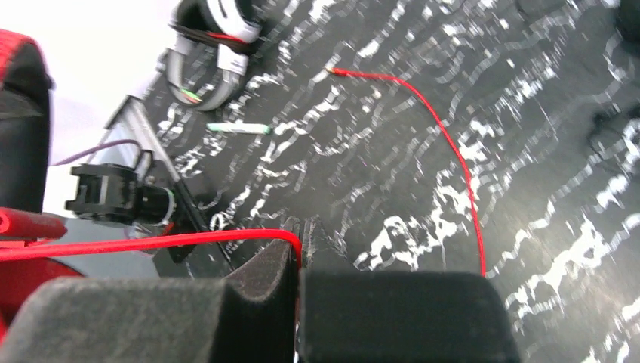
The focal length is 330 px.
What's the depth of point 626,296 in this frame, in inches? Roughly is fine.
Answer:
~10 inches
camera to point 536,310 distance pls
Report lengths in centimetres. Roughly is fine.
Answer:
~28 centimetres
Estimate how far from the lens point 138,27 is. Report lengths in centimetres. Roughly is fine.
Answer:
~62 centimetres
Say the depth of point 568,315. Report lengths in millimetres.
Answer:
~273 millimetres
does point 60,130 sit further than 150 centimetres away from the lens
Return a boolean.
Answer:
false
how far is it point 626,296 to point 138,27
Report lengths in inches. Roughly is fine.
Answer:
~31 inches
